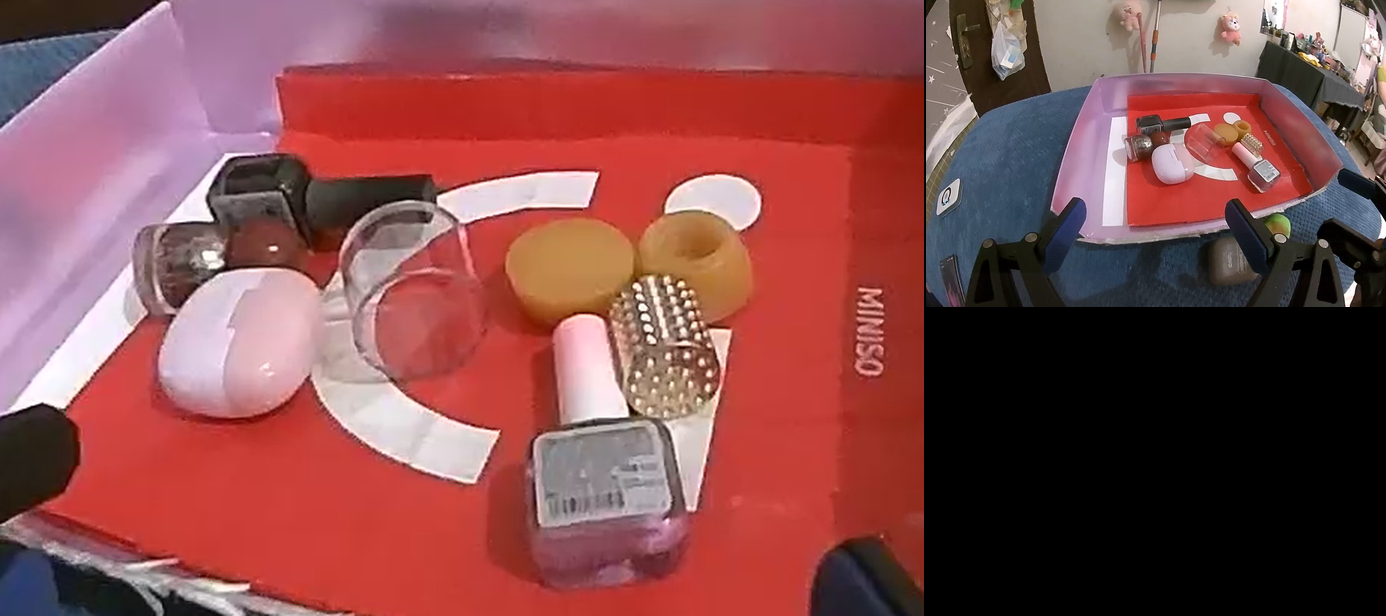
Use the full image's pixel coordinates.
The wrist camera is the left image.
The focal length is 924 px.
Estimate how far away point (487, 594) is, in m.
0.204
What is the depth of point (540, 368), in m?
0.261
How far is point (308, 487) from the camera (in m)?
0.239
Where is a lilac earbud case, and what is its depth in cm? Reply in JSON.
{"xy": [239, 367], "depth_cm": 25.1}
